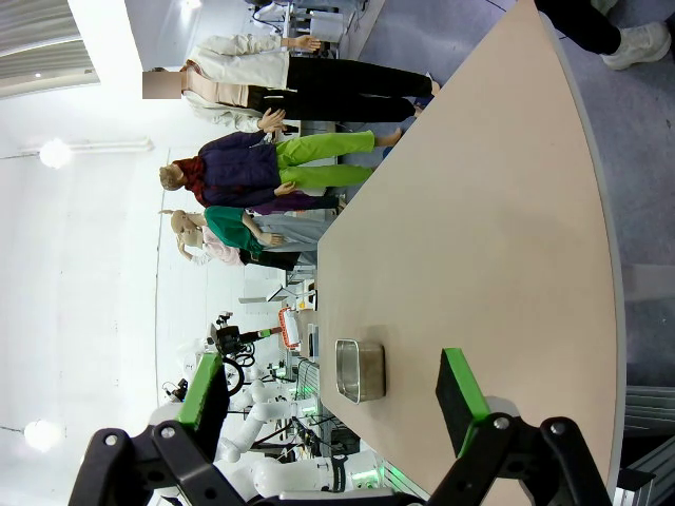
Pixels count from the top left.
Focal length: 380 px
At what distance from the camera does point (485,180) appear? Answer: 41.9 cm.
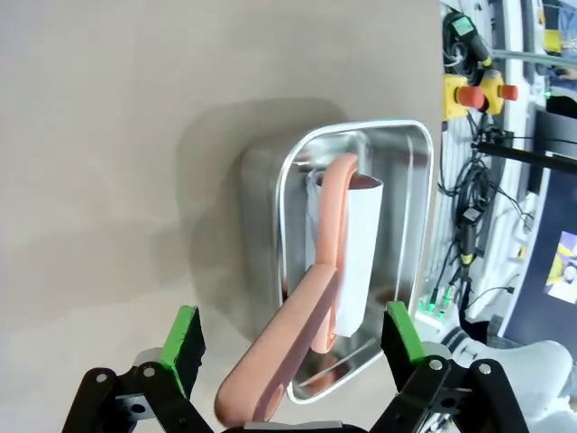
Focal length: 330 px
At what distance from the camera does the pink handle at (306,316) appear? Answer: 14.0 cm.
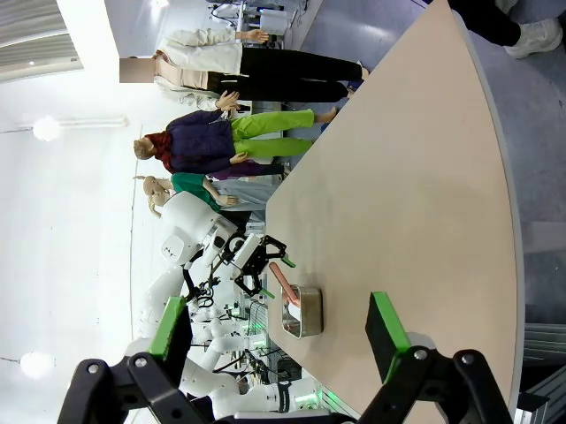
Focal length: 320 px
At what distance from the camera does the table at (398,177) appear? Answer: 44.0 cm.
